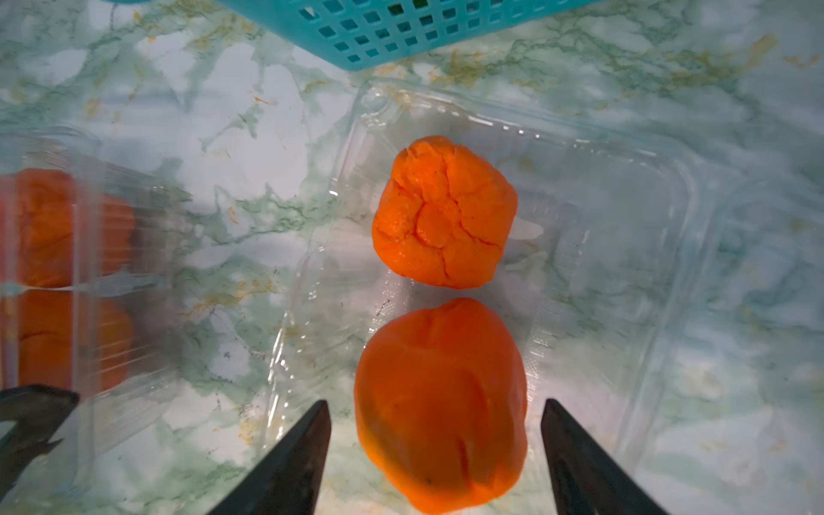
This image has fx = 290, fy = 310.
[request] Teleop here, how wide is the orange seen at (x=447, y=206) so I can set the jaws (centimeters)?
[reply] 5.6 cm
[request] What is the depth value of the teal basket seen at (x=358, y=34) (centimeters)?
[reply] 13.7 cm
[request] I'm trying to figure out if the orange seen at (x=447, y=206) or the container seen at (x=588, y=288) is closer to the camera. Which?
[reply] the orange
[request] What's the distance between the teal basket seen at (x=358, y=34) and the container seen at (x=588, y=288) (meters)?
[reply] 0.164 m
